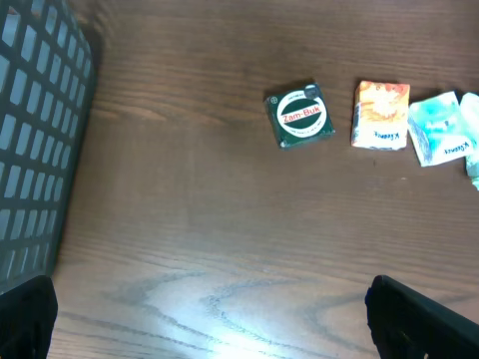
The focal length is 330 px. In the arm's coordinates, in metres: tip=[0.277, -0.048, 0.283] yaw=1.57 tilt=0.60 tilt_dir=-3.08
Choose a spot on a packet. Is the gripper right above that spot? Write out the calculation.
Packet: at (441, 134)
Where the gripper would land: (217, 245)
Offset right in the picture ≈ 0.244 m
Offset up in the picture ≈ 0.123 m
Picture right, in the arm's axes = (cos(yaw), sin(yaw)) = (cos(1.57), sin(1.57)) = (0.001, 1.000)
Picture up, in the arm's axes = (-sin(yaw), cos(yaw)) = (-1.000, 0.001)
Move = offset right · picture right + offset up · picture up = 0.244 · (0.001, 1.000) + 0.123 · (-1.000, 0.001) = (-0.123, 0.244) m
New position = tip + move = (0.277, -0.048) + (-0.123, 0.244) = (0.154, 0.196) m
Length of the move = √((-0.123)² + 0.244²) = 0.273 m
Lined up (within 0.02 m)? 0.273 ≥ 0.02, so no
